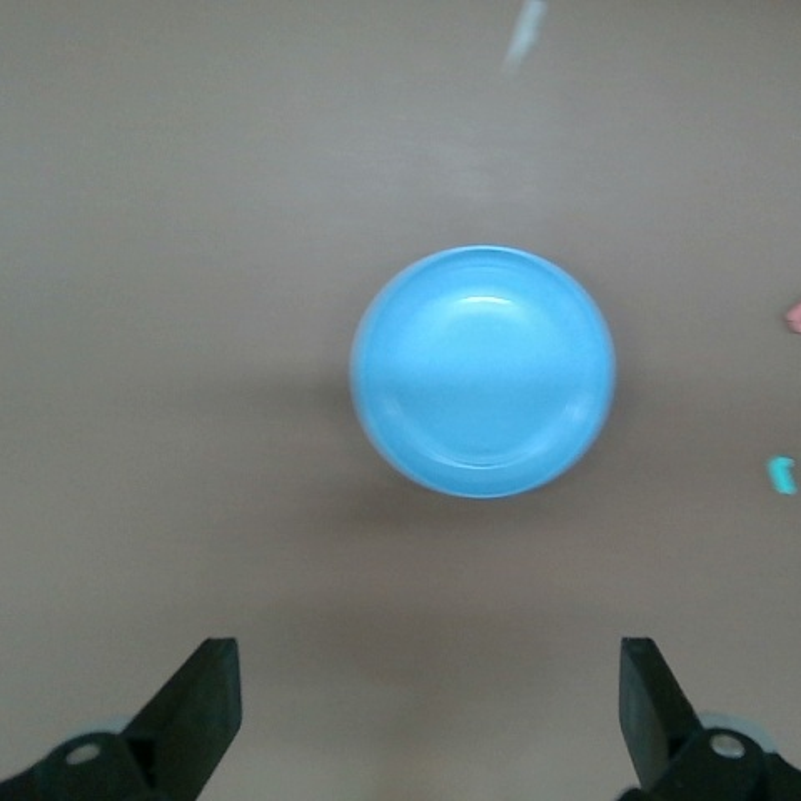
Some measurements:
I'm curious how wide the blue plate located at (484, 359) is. 20.3 centimeters.
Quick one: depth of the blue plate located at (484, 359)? 51.4 centimeters.
